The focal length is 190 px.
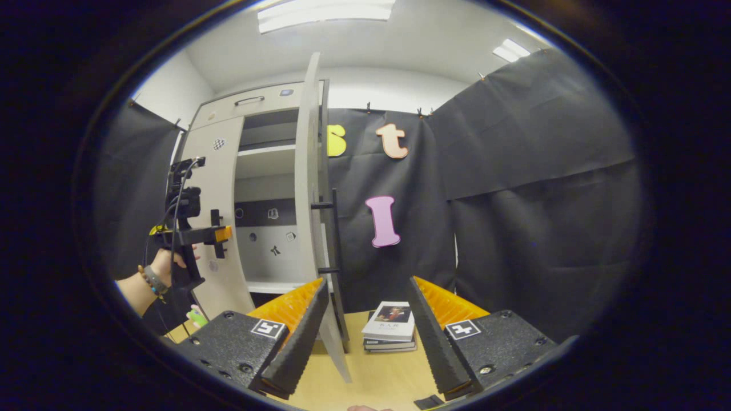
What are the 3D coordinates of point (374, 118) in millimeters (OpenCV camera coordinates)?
(57, -718, 1122)

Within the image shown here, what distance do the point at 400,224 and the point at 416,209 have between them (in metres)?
0.143

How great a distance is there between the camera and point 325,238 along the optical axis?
43.9 cm

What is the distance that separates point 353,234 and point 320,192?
599mm

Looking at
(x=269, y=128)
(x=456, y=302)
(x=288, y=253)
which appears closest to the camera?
(x=456, y=302)

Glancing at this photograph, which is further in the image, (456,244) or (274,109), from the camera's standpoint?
(456,244)

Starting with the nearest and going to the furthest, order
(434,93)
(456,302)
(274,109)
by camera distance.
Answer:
(456,302), (274,109), (434,93)

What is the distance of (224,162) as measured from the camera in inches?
15.71

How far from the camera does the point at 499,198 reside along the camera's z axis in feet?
2.333

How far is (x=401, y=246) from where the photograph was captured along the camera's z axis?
3.377 ft

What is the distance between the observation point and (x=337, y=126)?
3.503ft

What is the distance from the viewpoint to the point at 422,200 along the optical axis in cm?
106.9

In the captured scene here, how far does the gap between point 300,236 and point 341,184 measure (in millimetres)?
873

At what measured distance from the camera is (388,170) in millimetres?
1073

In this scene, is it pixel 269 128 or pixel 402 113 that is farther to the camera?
pixel 402 113

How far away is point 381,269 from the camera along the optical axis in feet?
3.293

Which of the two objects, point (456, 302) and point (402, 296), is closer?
point (456, 302)

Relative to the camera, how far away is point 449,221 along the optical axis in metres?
1.065

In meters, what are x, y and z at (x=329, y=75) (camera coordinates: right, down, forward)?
(-0.323, -1.315, 1.148)

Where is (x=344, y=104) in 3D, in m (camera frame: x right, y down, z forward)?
(-0.164, -0.867, 1.121)

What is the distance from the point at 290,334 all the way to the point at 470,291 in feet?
3.902

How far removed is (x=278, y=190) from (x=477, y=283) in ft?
3.908

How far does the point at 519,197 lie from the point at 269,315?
904 mm
